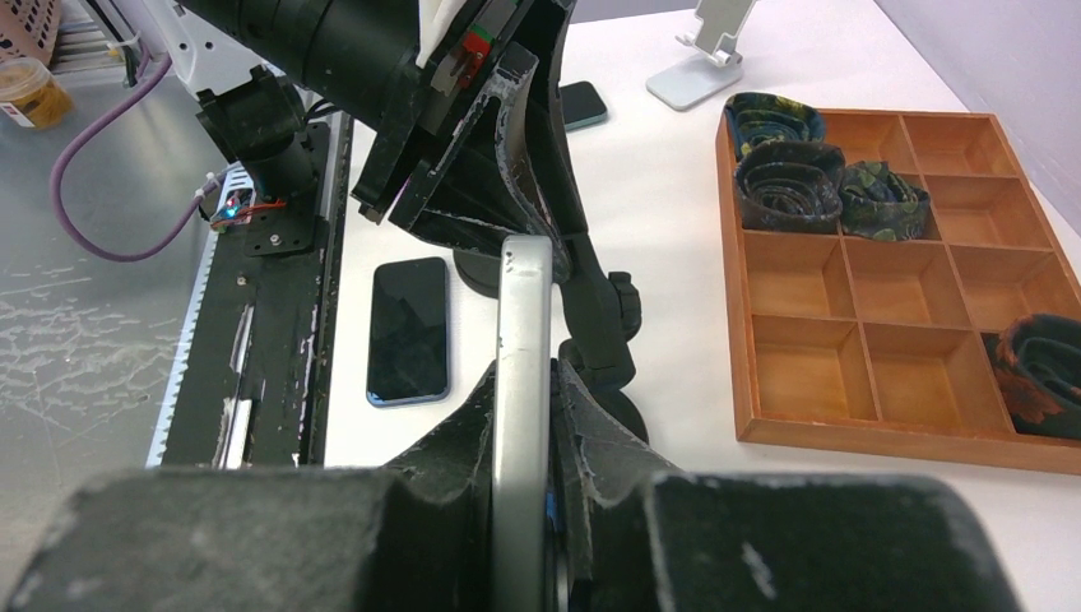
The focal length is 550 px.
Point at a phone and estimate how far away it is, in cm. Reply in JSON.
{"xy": [411, 343], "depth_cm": 48.7}
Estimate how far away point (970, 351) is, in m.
0.416
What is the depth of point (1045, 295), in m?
0.454
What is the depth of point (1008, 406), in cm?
38.1
